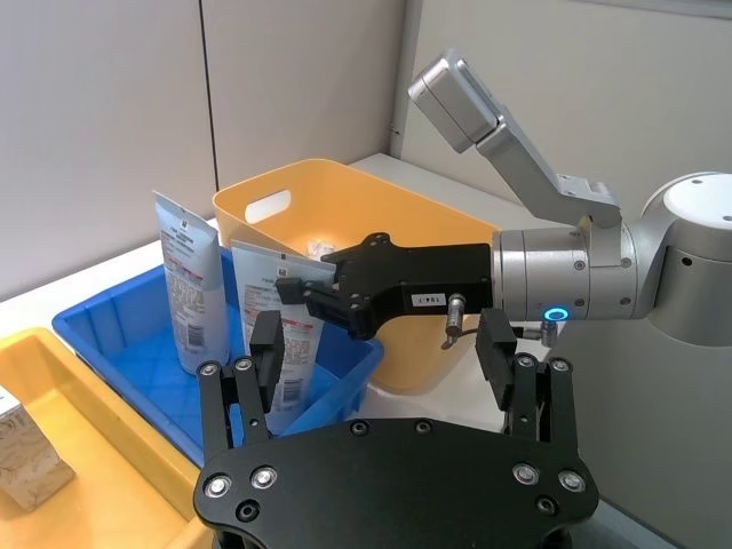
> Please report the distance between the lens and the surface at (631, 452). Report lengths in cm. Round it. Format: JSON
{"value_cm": 98}
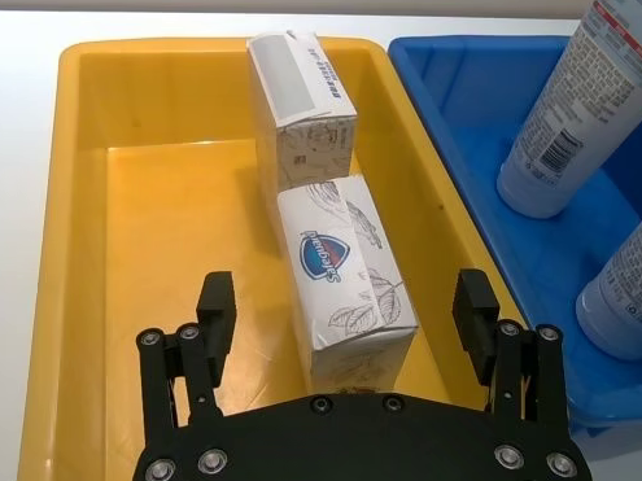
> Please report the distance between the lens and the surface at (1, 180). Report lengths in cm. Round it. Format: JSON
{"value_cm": 30}
